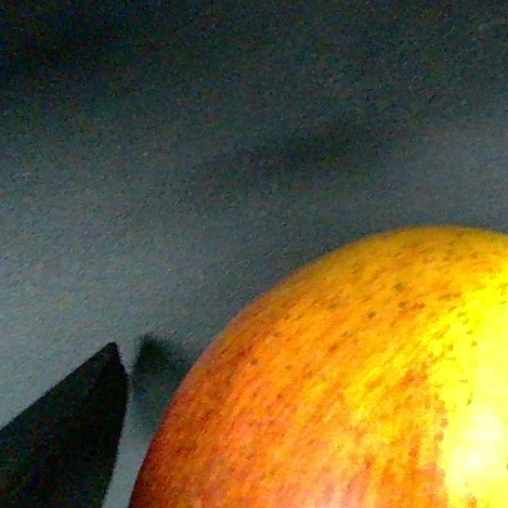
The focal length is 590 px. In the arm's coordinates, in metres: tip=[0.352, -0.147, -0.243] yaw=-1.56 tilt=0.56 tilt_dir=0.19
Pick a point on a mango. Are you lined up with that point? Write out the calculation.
Mango: at (395, 413)
Where the gripper would land: (339, 359)
Gap right in the picture ≈ 0.007 m
Gap up in the picture ≈ 0.002 m
Picture right, in the arm's axes = (cos(yaw), sin(yaw)) = (cos(-1.56), sin(-1.56)) = (0.011, -1.000)
Picture up, in the arm's axes = (-sin(yaw), cos(yaw)) = (1.000, 0.011)
Move = gap right * picture right + gap up * picture up = 0.007 * (0.011, -1.000) + 0.002 * (1.000, 0.011) = (0.002, -0.007) m
Goal = tip + move = (0.352, -0.147) + (0.002, -0.007) = (0.354, -0.154) m
Length of the move = sqrt(0.002^2 + (-0.007)^2) = 0.007 m
Lined up (within 0.02 m)? 0.007 < 0.02, so yes
